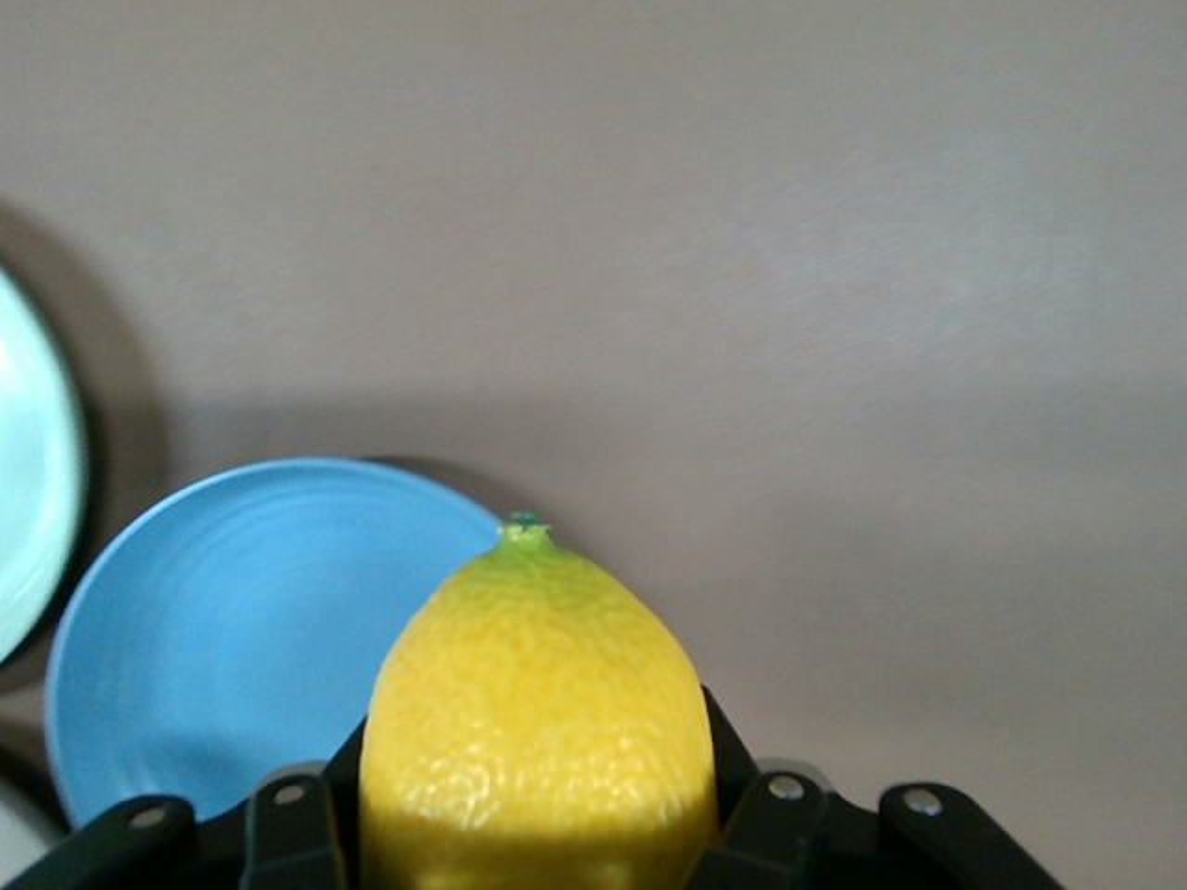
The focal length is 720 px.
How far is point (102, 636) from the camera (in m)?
0.255
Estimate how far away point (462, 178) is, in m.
0.251
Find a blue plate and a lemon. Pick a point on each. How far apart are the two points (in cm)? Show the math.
Blue plate: at (225, 638), depth ≈ 26.7 cm
Lemon: at (538, 746), depth ≈ 10.1 cm
Difference in the image plane ≈ 13.5 cm
Depth difference = 26.7 − 10.1 = 16.6 cm
Straight-line distance = √(difference in the image plane² + depth difference²) = √(13.5² + 16.6²) = 21.4 cm
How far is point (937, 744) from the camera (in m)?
0.278
